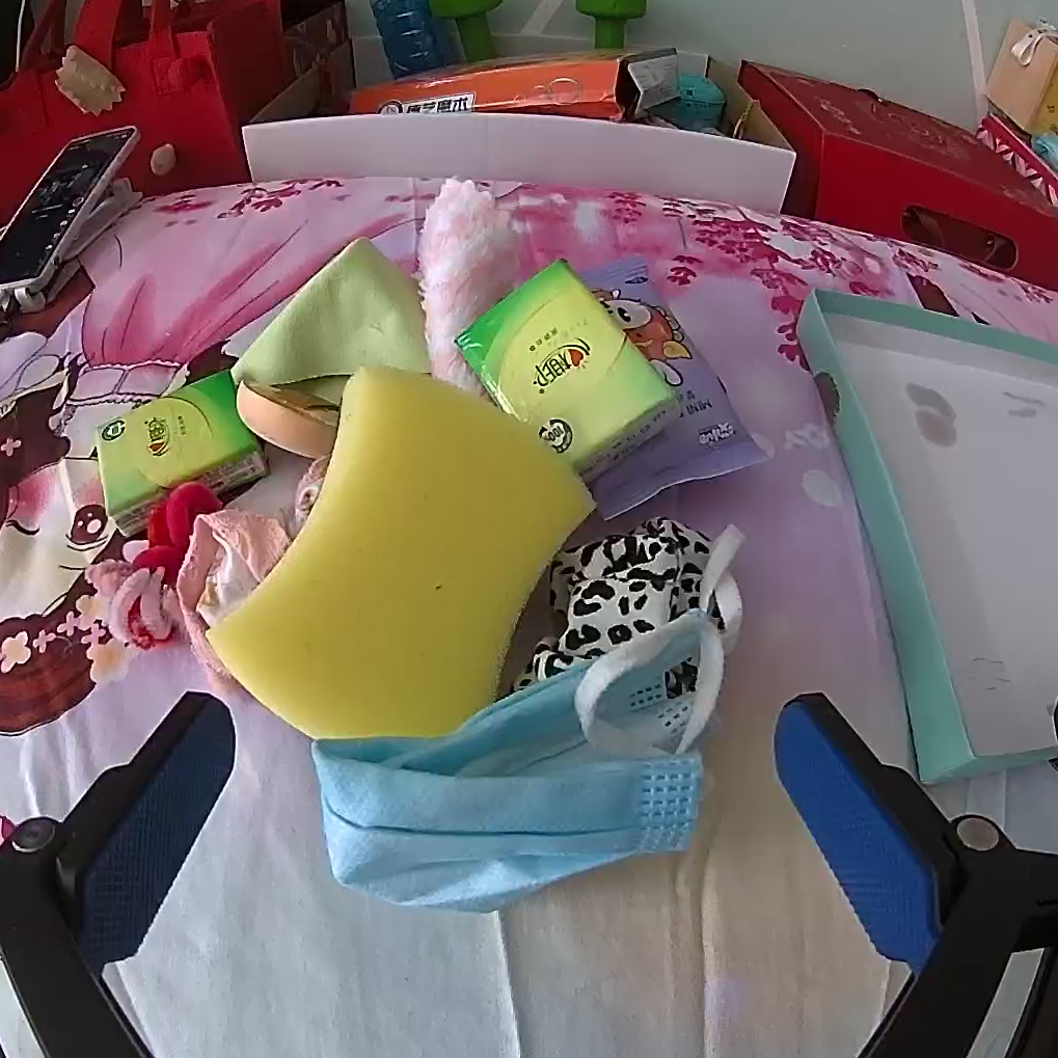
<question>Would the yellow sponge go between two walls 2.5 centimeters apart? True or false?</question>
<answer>false</answer>
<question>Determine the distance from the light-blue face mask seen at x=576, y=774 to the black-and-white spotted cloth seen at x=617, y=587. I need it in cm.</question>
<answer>They're about 6.5 centimeters apart.</answer>
